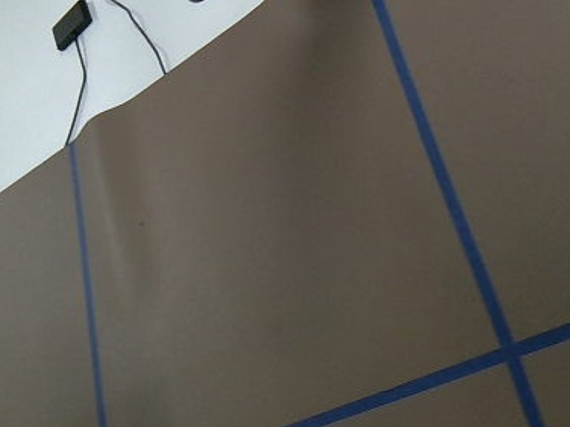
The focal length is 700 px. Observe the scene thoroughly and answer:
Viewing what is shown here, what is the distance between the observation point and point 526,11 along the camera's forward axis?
0.534 metres

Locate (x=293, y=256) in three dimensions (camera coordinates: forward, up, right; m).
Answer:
(0.602, -0.037, 0.007)

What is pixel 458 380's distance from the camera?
1.620ft

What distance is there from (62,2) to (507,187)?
85.1 cm

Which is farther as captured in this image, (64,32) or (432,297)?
(64,32)

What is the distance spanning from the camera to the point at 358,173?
1.921ft

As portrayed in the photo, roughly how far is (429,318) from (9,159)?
0.796 metres

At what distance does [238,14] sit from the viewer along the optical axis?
874 millimetres

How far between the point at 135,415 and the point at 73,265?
0.195 m

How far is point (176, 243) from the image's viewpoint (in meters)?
0.685

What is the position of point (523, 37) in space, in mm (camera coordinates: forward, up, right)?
(530, 133, 180)

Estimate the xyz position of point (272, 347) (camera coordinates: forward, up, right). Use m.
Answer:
(0.591, -0.114, -0.011)

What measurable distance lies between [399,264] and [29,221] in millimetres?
490

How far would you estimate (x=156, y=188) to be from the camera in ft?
2.366

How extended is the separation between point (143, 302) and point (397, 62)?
1.096 ft

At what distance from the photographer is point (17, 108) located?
43.70 inches

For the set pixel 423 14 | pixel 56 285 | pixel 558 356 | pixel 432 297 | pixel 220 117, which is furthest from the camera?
pixel 56 285

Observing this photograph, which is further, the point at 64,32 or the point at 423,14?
the point at 64,32

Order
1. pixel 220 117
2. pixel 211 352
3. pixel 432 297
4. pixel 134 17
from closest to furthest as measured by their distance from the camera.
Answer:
pixel 432 297
pixel 211 352
pixel 220 117
pixel 134 17

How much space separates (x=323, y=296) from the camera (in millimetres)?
575

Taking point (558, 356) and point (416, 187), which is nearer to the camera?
point (558, 356)

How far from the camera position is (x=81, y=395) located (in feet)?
2.325

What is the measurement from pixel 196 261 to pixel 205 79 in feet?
0.626
